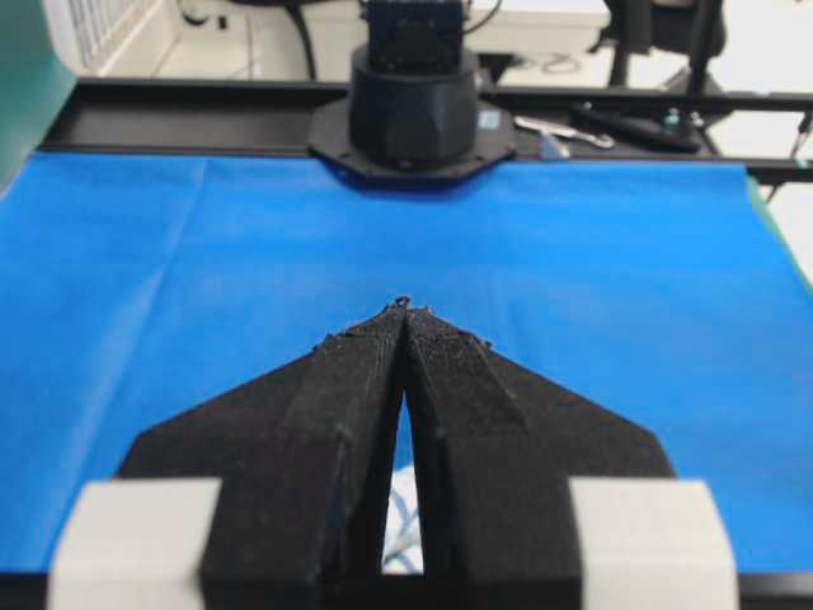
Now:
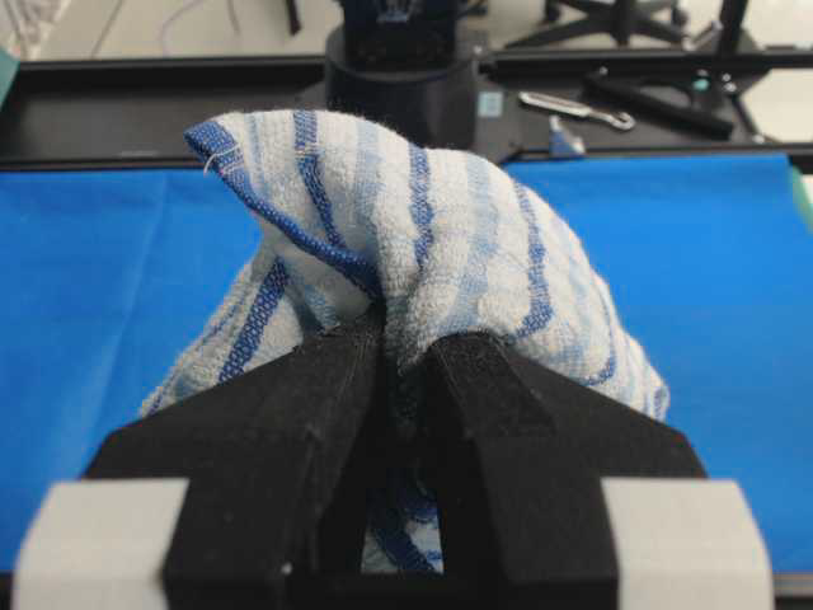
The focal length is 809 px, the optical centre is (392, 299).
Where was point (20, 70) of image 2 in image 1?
[79, 84]
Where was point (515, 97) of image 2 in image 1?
[511, 119]
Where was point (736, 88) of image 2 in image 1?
[703, 122]
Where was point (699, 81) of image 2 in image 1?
[671, 117]
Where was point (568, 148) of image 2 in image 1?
[556, 151]
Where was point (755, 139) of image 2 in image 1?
[718, 156]
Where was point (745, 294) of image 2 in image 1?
[704, 263]
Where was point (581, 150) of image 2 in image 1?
[567, 155]
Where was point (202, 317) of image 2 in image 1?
[234, 264]
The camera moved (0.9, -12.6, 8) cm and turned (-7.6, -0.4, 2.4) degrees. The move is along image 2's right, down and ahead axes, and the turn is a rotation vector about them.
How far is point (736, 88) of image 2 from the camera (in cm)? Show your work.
Same point in image 1: (703, 122)
Lens distortion: small
Without the rotation = (703, 122) rotated by (7.6, 0.4, -2.4) degrees = (712, -9)
Disparity in y = -9 − 88 = -97 px
Pixels from centre = -9 − 299 = -308 px
Depth = (focal length × move down − pixels from centre × move ahead) ÷ disparity = (809 × (-12.6) − (-308) × 8) ÷ (-97) = (-10193.4 − (-2464)) ÷ (-97) = -7729.4 ÷ (-97) = 79.7 cm
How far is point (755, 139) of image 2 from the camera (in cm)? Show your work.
Same point in image 1: (718, 156)
Lens distortion: small
Without the rotation = (718, 156) rotated by (7.6, 0.4, -2.4) degrees = (727, 27)
Disparity in y = 27 − 139 = -112 px
Pixels from centre = 27 − 299 = -272 px
Depth = (focal length × move down − pixels from centre × move ahead) ÷ disparity = (809 × (-12.6) − (-272) × 8) ÷ (-112) = (-10193.4 − (-2176)) ÷ (-112) = -8017.4 ÷ (-112) = 71.6 cm
